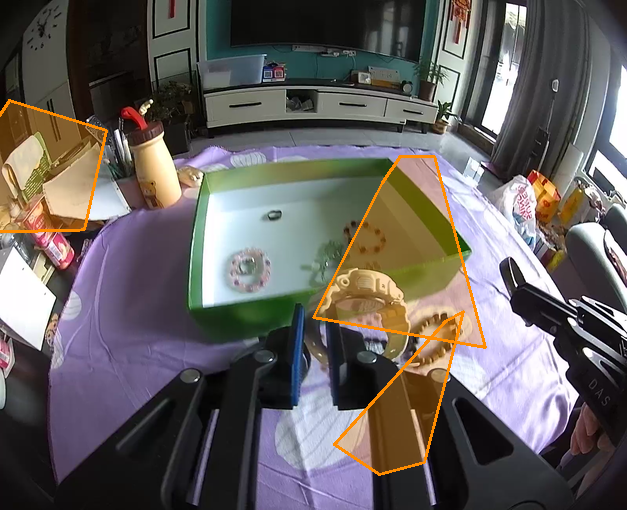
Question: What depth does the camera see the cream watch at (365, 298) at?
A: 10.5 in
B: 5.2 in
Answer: B

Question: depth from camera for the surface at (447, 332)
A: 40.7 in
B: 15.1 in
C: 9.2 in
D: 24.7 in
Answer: C

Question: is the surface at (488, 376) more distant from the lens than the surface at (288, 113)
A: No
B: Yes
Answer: A

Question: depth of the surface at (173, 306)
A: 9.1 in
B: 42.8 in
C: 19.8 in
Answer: A

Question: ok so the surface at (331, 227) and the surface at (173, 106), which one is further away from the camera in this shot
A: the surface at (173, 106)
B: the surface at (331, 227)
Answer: A

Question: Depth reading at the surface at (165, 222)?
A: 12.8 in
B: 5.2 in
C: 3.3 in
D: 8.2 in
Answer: A

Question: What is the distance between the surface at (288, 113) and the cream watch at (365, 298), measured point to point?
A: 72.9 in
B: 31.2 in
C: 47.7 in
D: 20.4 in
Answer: A

